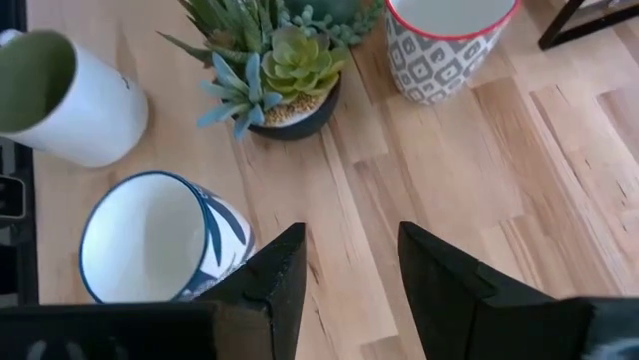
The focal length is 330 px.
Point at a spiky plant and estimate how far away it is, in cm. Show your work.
Location: (247, 100)
Edge pixels: (206, 90), (281, 99)
Apparent size = √((281 - 206)² + (99 - 90)²) = 76 px
True size ≈ 5.4 cm
Depth = focal length × true size / apparent size = 330 × 5.4 / 76 = 23.4 cm
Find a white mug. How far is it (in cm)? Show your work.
Location: (74, 109)
Edge pixels: (47, 151), (83, 50)
Apparent size = √((83 - 47)² + (151 - 50)²) = 107 px
True size ≈ 8.9 cm
Depth = focal length × true size / apparent size = 330 × 8.9 / 107 = 27.4 cm
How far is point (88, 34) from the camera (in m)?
0.38
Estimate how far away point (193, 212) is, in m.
0.23
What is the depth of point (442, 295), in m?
0.07
